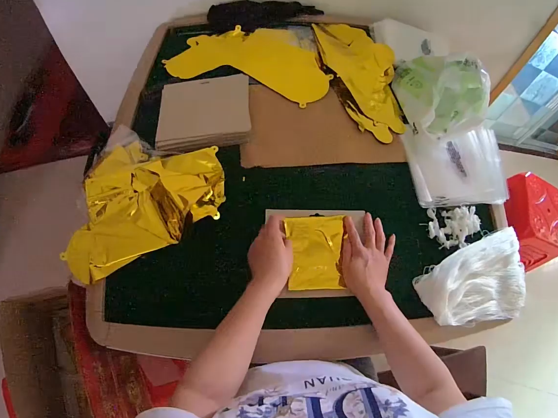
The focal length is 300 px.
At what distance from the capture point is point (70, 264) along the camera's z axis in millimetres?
477

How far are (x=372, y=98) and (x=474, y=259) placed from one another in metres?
0.445

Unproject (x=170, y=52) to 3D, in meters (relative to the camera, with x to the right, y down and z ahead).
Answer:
(-0.321, -0.463, 0.749)

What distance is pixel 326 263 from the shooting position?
524 millimetres

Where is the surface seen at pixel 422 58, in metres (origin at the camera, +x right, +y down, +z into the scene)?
(0.365, -0.402, 0.646)

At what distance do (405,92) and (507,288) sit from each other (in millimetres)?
529

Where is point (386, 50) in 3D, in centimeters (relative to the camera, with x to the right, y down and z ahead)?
(30.1, -46.8, 74.3)

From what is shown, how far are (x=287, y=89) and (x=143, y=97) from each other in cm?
36.6

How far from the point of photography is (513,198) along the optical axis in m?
0.925

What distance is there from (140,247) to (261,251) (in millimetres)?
244

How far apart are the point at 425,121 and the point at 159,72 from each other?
687 mm

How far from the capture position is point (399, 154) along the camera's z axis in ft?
2.083

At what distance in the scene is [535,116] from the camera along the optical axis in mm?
1450

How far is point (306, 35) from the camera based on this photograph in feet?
2.503

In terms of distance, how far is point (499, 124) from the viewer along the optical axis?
5.103ft

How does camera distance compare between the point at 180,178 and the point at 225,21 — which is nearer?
the point at 180,178

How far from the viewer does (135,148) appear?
0.593 meters

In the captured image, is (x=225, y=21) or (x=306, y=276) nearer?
(x=306, y=276)

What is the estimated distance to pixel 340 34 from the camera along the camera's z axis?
2.543ft

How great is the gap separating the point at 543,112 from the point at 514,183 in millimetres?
1098
